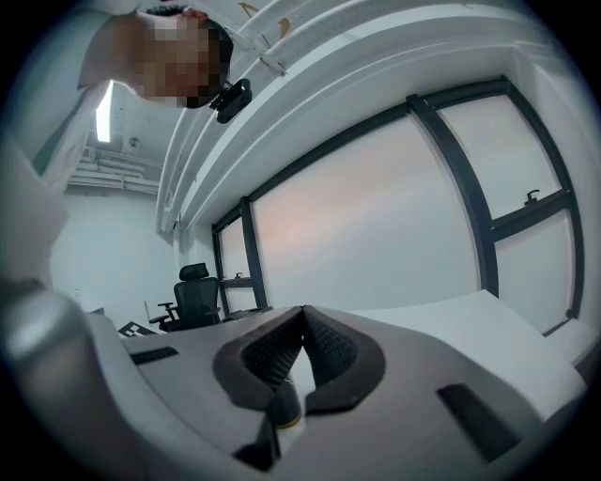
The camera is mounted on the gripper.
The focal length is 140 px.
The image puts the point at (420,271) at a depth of 62.3 cm.
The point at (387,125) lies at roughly 68.5 cm from the camera.
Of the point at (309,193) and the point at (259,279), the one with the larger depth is the point at (259,279).
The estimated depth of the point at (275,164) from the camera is 104.6 cm.
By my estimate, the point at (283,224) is 116.3 cm from the camera.
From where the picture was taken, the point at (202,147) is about 84.5 cm away.
